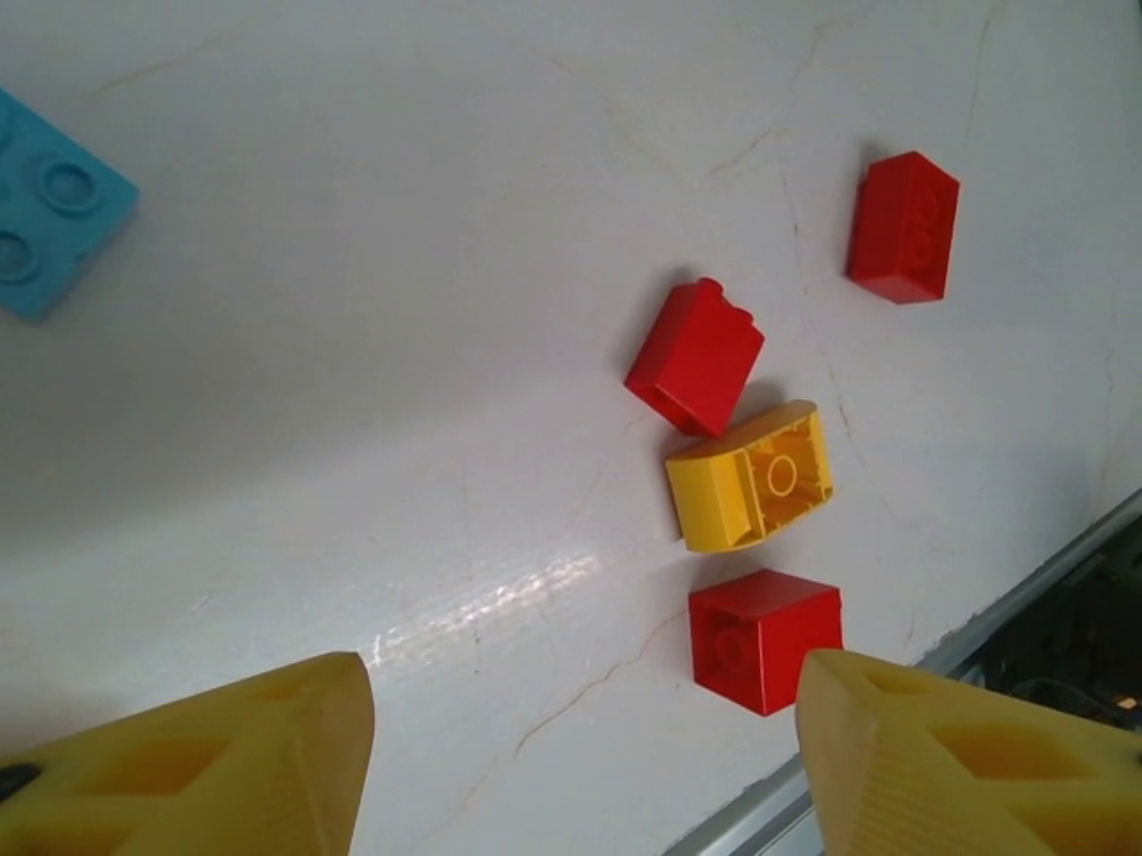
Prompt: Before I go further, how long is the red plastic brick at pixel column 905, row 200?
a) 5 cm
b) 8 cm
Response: a)

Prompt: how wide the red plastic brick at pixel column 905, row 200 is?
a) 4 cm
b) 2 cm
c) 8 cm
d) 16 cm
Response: a)

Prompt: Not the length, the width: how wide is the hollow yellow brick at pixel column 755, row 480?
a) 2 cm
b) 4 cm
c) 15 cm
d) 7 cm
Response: b)

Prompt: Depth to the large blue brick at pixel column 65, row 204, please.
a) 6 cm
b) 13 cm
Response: b)

